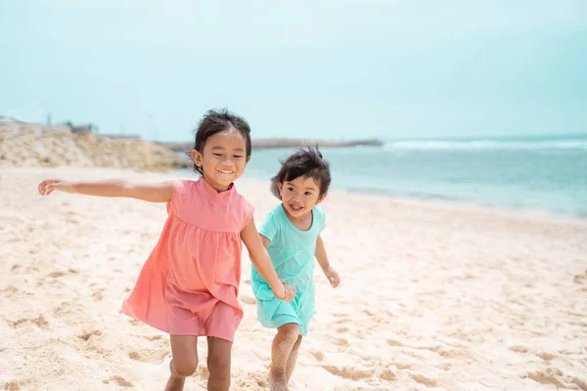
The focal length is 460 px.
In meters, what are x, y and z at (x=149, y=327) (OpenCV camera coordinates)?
(-1.10, 1.01, 3.53)

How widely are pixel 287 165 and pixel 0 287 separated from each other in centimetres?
273

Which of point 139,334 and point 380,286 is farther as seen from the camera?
point 380,286

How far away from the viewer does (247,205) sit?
97.0 inches

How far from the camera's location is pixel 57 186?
232 cm

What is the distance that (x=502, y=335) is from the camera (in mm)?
4070

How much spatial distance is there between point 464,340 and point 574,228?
347 inches

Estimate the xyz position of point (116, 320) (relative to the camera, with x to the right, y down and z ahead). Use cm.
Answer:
(-137, 97, 358)

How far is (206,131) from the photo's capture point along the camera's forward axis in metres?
2.37

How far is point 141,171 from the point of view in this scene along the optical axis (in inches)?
872

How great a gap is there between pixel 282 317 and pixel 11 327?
1.96 meters

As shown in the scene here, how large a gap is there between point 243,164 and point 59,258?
11.1 ft

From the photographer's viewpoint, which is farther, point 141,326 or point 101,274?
point 101,274

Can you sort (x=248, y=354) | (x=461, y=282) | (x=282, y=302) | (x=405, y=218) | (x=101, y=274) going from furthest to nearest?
(x=405, y=218)
(x=461, y=282)
(x=101, y=274)
(x=248, y=354)
(x=282, y=302)

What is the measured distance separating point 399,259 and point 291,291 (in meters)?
4.54

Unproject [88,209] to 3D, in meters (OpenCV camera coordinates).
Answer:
(-3.36, 0.23, 7.56)

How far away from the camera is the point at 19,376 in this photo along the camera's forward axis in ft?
8.39

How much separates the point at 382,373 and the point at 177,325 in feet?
5.31

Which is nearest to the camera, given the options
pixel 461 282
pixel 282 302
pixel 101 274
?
pixel 282 302

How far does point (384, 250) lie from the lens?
7391mm

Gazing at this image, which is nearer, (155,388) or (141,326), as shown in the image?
(155,388)

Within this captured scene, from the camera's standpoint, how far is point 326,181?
291 centimetres

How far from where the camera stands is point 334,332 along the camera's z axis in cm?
393
